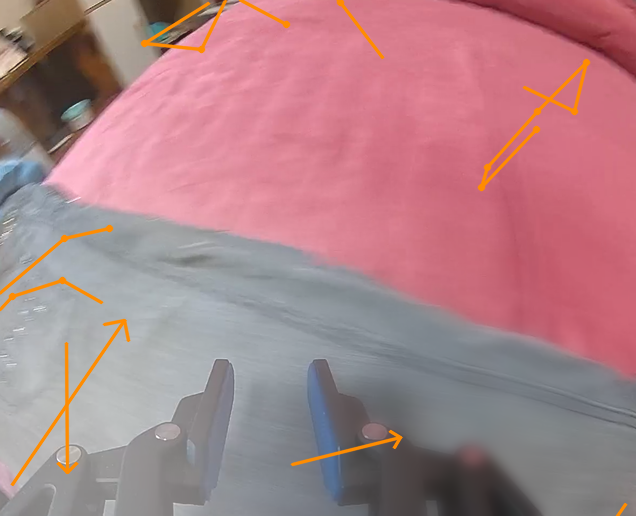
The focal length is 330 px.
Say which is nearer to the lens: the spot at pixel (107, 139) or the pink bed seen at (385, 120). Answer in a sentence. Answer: That's the pink bed seen at (385, 120).
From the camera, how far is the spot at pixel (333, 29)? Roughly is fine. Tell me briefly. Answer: Somewhere near 402 mm.
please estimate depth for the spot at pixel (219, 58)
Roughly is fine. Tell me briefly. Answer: 387 mm from the camera.
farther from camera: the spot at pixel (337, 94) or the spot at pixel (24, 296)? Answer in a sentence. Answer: That would be the spot at pixel (337, 94).
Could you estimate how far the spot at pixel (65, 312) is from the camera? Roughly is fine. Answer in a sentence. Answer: It's roughly 176 mm from the lens.
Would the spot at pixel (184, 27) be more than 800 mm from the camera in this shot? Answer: Yes.
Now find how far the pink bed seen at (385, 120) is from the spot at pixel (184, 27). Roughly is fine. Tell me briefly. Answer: Estimated: 1933 mm.
